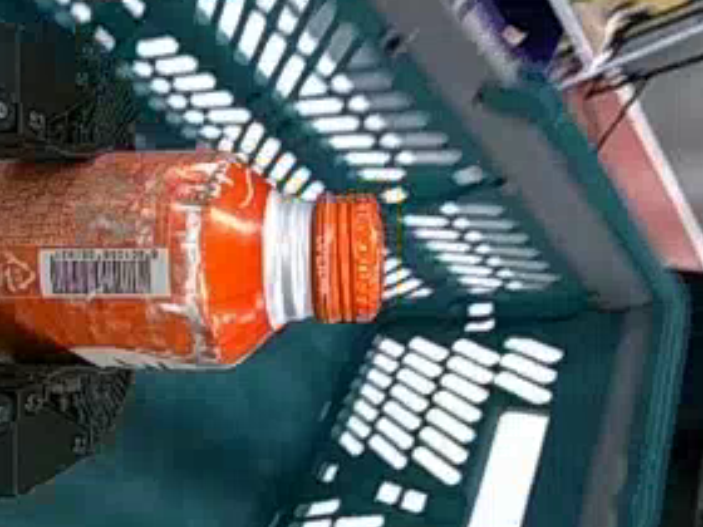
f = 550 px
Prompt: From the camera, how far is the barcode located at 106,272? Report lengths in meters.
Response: 0.140 meters

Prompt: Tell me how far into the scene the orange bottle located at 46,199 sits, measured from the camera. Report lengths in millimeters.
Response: 149 millimeters

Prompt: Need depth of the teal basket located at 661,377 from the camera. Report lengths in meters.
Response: 0.288 meters

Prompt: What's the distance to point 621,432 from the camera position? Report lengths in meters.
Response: 0.281 meters

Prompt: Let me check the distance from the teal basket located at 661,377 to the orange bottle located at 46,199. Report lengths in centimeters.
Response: 29.3 centimeters

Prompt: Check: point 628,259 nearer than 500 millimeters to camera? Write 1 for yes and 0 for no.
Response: 1

